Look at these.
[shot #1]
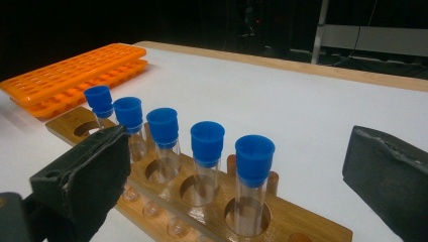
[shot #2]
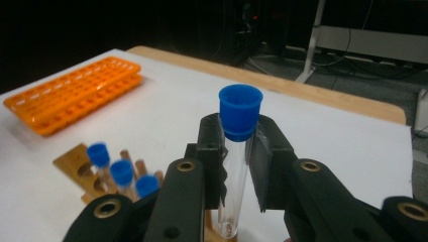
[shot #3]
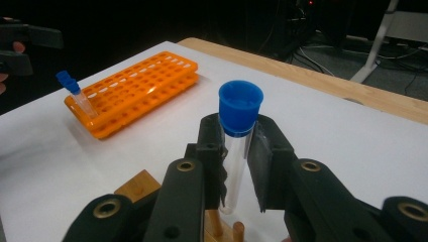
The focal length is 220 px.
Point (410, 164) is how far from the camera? 28.3 cm
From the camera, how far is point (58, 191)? 31.4 cm
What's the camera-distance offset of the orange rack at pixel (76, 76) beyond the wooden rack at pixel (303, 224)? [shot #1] 28.7 cm
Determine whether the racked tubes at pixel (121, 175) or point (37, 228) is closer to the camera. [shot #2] The racked tubes at pixel (121, 175)
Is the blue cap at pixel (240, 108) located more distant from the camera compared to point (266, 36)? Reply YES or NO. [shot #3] NO
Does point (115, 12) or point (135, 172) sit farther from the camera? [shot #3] Point (115, 12)
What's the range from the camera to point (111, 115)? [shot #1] 15.8 cm
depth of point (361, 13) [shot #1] 154.3 cm
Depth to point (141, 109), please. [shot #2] 45.0 cm
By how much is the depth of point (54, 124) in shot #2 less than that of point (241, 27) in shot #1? 148.6 cm
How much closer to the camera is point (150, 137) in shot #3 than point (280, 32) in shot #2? 134.0 cm
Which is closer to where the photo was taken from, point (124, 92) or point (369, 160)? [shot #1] Point (369, 160)
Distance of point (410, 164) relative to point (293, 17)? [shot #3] 168.9 cm
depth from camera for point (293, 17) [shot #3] 169.3 cm
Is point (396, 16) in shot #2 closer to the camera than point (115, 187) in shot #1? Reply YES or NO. NO
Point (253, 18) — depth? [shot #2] 206.0 cm
